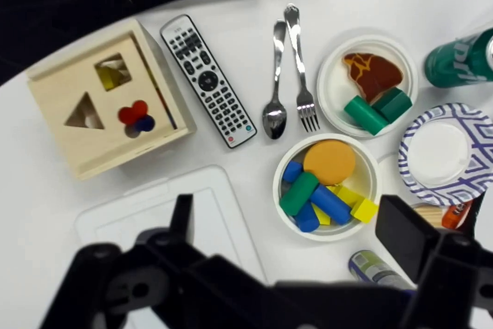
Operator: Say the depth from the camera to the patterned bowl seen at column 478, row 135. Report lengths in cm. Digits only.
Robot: 51.4
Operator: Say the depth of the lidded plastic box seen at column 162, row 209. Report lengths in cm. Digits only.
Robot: 40.3
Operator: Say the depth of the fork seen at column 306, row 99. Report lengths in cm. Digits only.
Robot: 51.9
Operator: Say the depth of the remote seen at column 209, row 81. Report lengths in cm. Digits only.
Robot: 49.8
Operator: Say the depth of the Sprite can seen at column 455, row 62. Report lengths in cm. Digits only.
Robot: 44.4
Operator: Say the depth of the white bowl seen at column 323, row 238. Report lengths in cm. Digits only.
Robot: 51.6
